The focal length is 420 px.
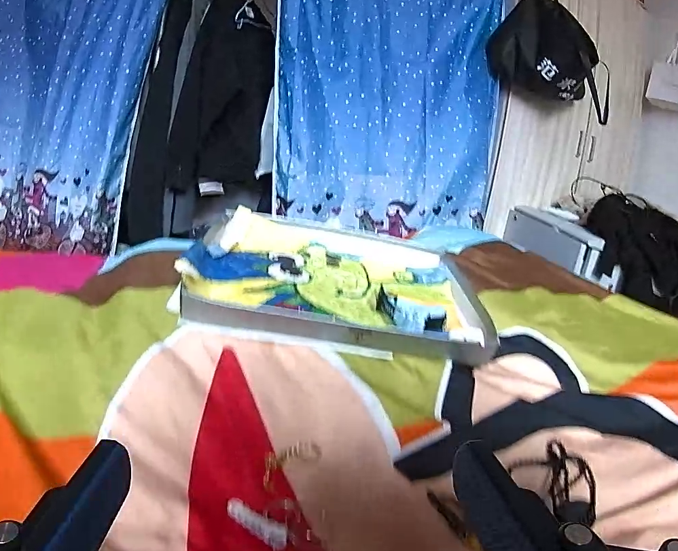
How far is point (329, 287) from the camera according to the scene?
0.53 meters

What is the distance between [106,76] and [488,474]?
47.44 inches

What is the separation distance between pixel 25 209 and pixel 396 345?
1.16m

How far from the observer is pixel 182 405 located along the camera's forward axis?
0.33 m

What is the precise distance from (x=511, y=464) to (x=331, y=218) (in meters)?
0.93

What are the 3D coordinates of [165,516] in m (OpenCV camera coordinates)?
(-0.128, 0.179, 0.254)

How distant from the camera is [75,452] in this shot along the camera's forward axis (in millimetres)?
271

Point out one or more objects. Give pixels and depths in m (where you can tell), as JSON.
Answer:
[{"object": "gold chain", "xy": [291, 454]}, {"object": "black bag", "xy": [544, 47], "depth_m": 0.981}, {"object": "shallow white tray", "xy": [340, 339], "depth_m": 0.420}, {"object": "thin clear ring", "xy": [303, 550]}]

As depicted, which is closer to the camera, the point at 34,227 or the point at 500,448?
the point at 500,448

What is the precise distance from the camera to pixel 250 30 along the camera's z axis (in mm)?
1067

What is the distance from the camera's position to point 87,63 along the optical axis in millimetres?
889

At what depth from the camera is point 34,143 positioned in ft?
3.06

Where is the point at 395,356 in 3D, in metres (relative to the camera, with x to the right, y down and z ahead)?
(0.062, 0.086, 0.442)

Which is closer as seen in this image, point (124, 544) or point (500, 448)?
point (124, 544)

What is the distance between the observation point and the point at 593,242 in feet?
3.13

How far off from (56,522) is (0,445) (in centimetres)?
28.8

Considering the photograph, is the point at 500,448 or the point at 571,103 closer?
the point at 500,448

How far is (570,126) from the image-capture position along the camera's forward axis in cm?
124.9
